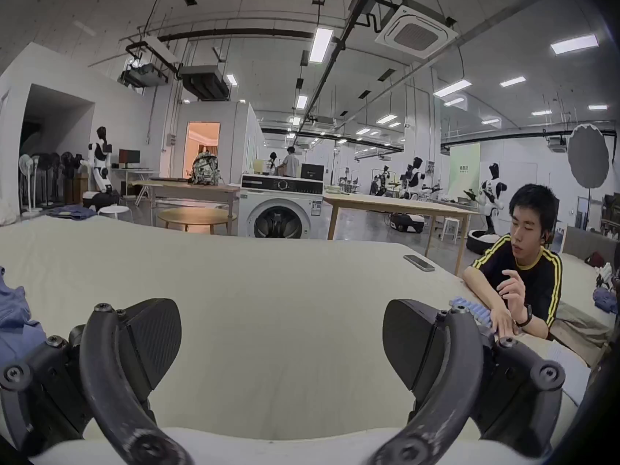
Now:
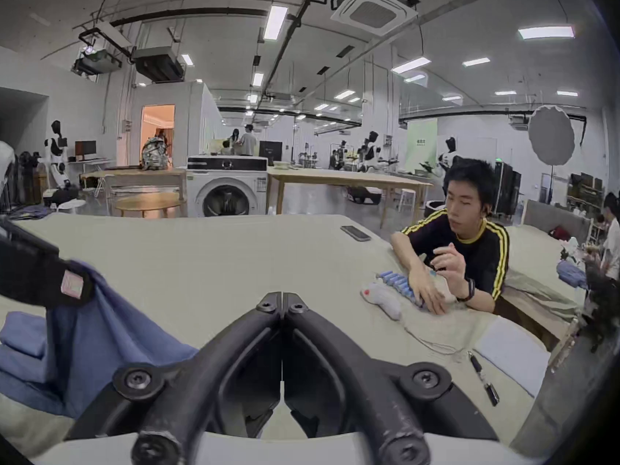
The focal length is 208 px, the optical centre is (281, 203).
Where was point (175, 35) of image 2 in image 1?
[220, 55]
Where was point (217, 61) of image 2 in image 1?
[261, 82]
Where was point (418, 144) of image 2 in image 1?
[461, 170]
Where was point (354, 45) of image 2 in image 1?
[395, 68]
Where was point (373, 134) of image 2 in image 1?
[418, 160]
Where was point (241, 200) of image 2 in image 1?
[291, 222]
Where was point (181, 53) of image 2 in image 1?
[226, 73]
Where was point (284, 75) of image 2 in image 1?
[327, 99]
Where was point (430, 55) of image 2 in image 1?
[470, 78]
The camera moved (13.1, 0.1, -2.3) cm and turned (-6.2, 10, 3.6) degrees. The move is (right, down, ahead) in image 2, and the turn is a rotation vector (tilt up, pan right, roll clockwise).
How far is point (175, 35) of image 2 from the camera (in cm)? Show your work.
In image 1: (220, 55)
Lens distortion: too large to triangulate
Depth ~ 502.3 cm
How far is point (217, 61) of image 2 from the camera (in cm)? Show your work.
In image 1: (261, 82)
Lens distortion: too large to triangulate
Depth ~ 699.4 cm
